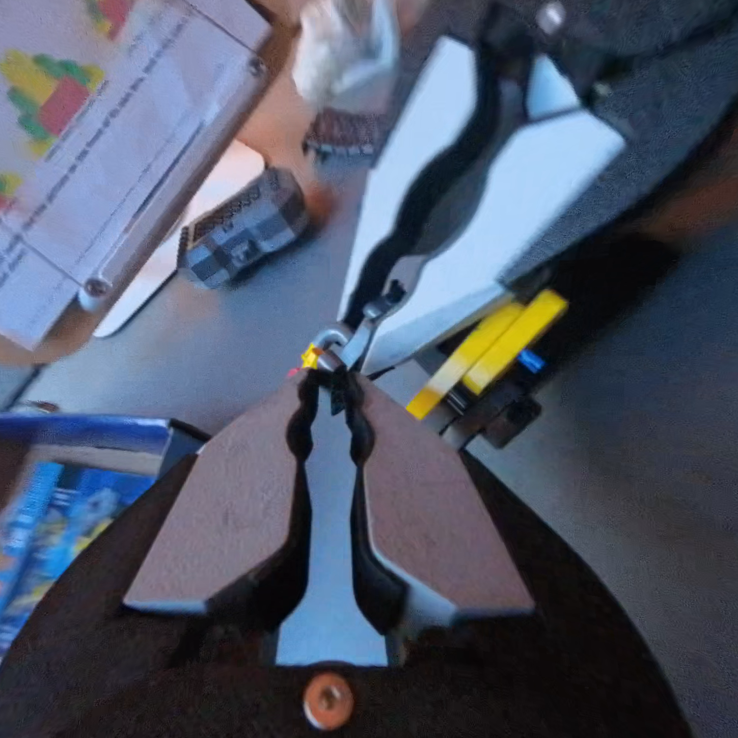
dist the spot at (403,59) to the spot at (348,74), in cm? 27.9 cm
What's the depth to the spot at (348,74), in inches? 15.1 in
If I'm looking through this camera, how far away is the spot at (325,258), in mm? 303 mm
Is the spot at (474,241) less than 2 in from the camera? No
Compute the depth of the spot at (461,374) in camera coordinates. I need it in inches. 5.5 in
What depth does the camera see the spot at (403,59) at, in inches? 5.9 in
